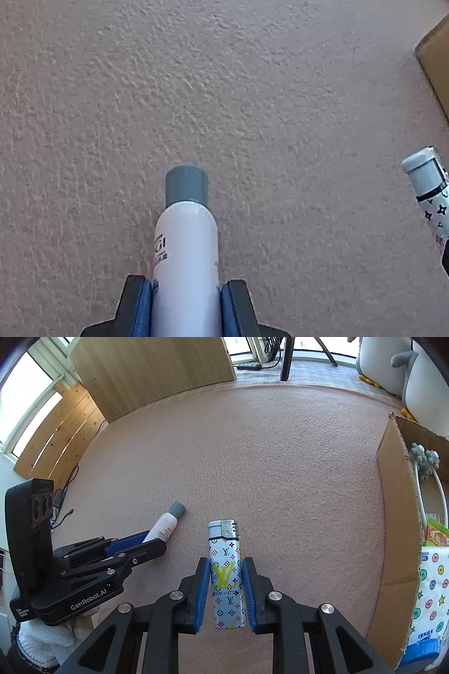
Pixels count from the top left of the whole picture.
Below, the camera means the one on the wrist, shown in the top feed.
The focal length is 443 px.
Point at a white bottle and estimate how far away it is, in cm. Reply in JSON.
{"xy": [185, 285], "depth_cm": 11.7}
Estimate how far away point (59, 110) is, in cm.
17.1
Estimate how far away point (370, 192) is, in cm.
20.9
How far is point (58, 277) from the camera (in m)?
0.14
